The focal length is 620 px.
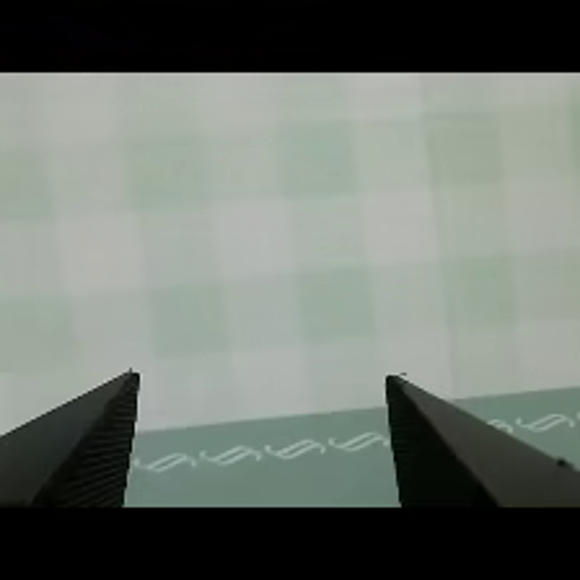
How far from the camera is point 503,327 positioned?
339 millimetres

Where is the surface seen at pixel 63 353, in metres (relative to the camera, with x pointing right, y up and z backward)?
(-0.107, -0.028, -0.323)

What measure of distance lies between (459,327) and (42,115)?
244 millimetres

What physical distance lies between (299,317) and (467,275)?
0.094 m

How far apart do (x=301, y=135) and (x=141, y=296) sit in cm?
11.8

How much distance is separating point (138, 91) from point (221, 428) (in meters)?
0.181

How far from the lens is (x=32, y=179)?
31.6 centimetres

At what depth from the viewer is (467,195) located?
1.091ft

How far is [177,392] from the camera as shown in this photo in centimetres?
32.8

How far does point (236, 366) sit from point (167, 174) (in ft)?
0.349

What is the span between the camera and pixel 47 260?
0.319 metres

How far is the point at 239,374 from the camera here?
330mm

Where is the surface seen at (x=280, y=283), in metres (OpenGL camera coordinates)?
(0.006, 0.009, -0.328)

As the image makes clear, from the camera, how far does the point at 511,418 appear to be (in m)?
0.343

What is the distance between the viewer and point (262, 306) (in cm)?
32.8

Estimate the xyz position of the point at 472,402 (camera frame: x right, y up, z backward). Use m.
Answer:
(0.111, -0.056, -0.341)

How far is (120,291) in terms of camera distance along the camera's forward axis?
1.058ft

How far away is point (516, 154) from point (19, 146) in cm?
26.0
